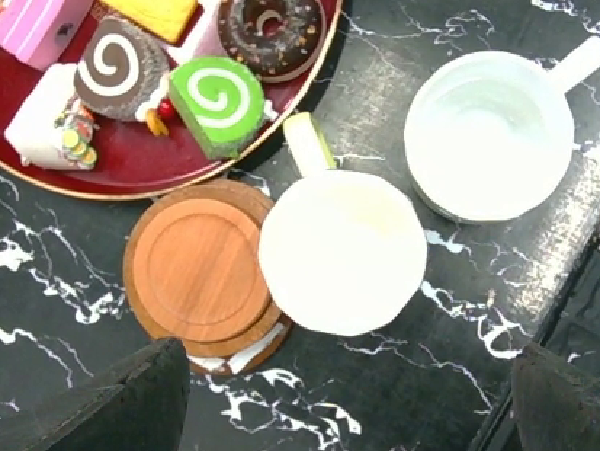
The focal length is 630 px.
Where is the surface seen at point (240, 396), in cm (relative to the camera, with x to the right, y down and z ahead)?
(-4.0, 11.8, 43.2)

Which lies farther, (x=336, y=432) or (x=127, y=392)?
(x=336, y=432)

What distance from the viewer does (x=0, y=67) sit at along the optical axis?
0.465 meters

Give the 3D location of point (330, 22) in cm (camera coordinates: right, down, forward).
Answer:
(2.0, -12.6, 40.3)

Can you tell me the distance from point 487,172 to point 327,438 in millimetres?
214

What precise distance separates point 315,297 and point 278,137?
6.13 inches

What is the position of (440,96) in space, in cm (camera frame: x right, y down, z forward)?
(7.4, -6.7, 33.0)

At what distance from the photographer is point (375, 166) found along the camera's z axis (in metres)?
0.422

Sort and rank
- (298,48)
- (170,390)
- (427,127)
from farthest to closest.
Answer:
(298,48), (427,127), (170,390)

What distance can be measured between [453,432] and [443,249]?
0.405 ft

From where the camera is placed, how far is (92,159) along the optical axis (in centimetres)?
43.5

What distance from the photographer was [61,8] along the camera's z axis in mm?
431

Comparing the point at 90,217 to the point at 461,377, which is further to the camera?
the point at 90,217

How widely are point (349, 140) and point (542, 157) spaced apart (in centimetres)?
14.2

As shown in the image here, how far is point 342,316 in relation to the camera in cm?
30.9

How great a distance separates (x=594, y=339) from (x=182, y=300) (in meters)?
0.269

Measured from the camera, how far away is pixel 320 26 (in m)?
0.405

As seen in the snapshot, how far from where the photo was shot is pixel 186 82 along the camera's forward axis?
39.4 centimetres

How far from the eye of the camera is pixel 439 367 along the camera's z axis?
0.409 metres

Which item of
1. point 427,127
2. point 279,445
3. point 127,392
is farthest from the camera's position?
point 279,445

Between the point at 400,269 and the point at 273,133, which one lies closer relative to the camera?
the point at 400,269

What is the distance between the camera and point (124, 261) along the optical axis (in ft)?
1.473

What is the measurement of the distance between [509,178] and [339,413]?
0.200 m
